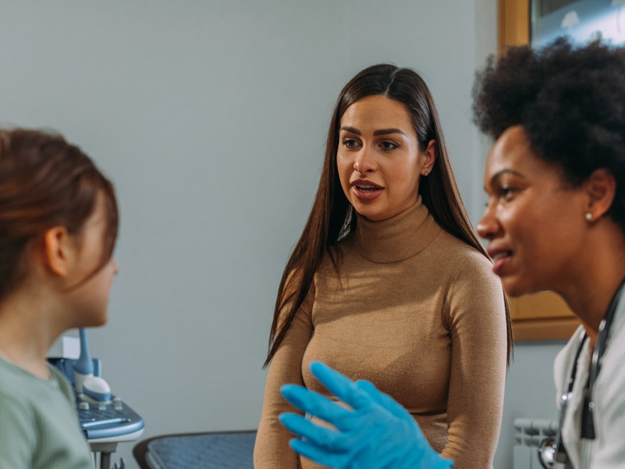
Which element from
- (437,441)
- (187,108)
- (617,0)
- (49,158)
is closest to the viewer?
(49,158)

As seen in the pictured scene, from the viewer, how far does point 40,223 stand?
0.94m

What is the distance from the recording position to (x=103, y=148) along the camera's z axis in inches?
120

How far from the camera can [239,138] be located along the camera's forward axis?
10.9 ft

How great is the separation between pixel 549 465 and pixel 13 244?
2.50 feet

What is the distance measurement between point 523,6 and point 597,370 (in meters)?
2.34

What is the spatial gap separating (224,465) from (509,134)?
67.9 inches

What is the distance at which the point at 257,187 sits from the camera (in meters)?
3.33

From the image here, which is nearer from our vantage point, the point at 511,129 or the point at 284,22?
the point at 511,129

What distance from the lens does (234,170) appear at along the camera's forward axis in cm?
329

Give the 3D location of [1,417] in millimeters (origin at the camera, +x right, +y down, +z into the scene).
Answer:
(-305, 180, 855)

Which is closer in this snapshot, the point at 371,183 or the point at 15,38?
the point at 371,183

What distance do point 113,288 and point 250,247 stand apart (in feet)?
1.82

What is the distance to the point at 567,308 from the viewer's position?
2649mm

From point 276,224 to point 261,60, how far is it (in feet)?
2.15

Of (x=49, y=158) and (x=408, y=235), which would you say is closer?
(x=49, y=158)

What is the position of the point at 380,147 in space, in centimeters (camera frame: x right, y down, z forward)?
(12, -16, 154)

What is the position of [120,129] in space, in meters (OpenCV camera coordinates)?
(-0.69, -0.38, 3.09)

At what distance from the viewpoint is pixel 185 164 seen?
10.5ft

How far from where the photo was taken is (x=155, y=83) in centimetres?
315

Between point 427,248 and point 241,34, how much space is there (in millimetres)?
2026

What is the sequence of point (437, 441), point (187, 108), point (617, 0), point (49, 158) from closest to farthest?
point (49, 158)
point (437, 441)
point (617, 0)
point (187, 108)

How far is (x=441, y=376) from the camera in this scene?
1447 millimetres
